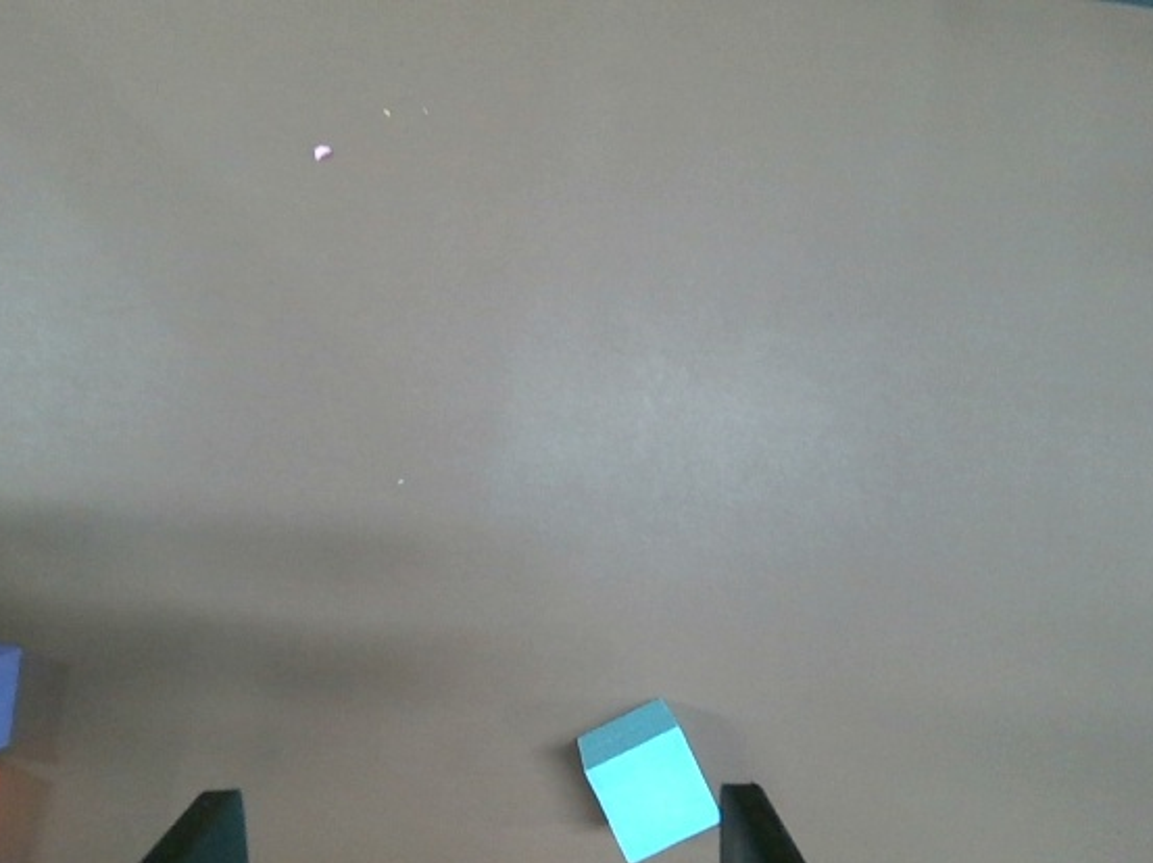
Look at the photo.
**What does the light blue cube at [639, 759] measure across?
Options: 11 cm | 6 cm**
6 cm

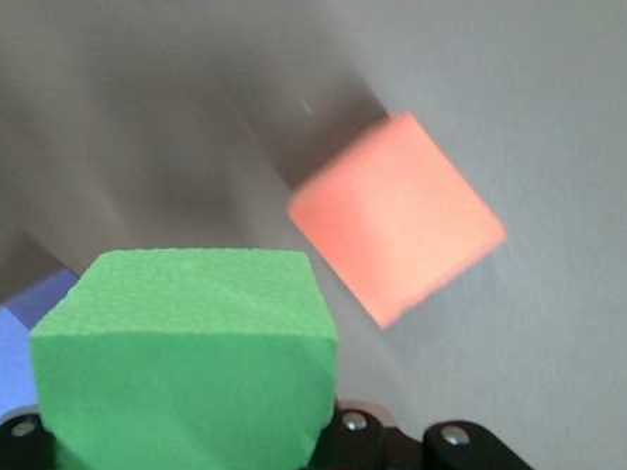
**What does the orange block at [392, 216] measure across?
Options: 3 cm | 6 cm**
6 cm

